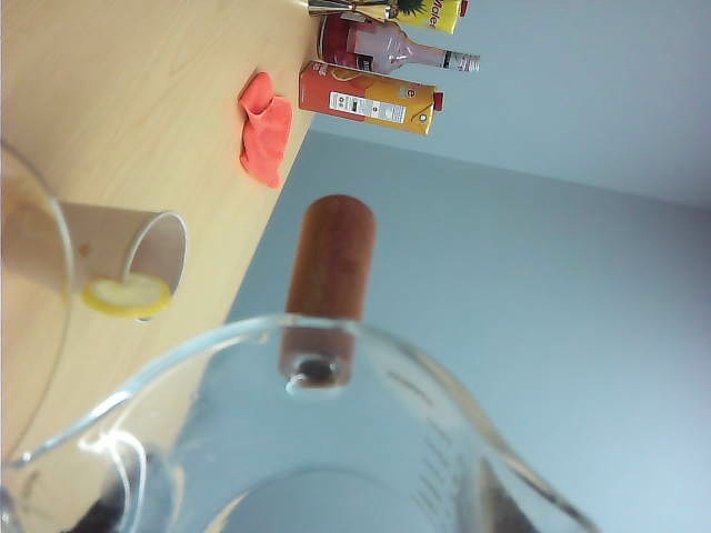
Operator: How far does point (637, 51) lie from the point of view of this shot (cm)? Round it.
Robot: Roughly 185 centimetres from the viewpoint.
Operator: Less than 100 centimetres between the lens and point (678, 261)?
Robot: no
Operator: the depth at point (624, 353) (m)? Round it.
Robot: The depth is 1.88 metres.
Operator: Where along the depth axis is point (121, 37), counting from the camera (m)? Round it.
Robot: Roughly 0.39 metres.
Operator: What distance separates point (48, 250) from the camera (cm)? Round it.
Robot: Approximately 32 centimetres.
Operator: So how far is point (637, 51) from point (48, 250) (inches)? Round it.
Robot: That's roughly 82 inches.
